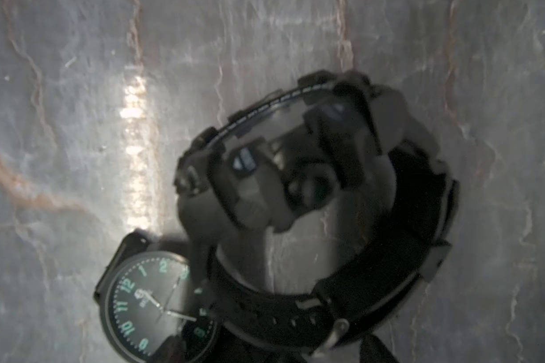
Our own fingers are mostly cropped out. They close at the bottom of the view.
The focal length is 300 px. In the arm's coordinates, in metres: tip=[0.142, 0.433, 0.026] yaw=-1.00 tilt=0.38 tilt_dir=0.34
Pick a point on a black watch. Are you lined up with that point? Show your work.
Black watch: pixel (146, 291)
Going straight down, the gripper lands at: (270, 355)
Offset right in the picture: about -0.040 m
Offset up in the picture: about 0.020 m
Picture right, in the arm's axes = (cos(yaw), sin(yaw)) = (cos(-1.00), sin(-1.00)) = (0.540, -0.841)
Picture up, in the arm's axes = (-sin(yaw), cos(yaw)) = (0.841, 0.540)
Move = offset right * picture right + offset up * picture up = -0.040 * (0.540, -0.841) + 0.020 * (0.841, 0.540) = (-0.005, 0.044) m
Target = tip + move = (0.142, 0.433) + (-0.005, 0.044) = (0.137, 0.477) m
Length of the move = sqrt((-0.005)^2 + 0.044^2) = 0.044 m
Lined up (within 0.02 m)? 0.044 >= 0.02, so no
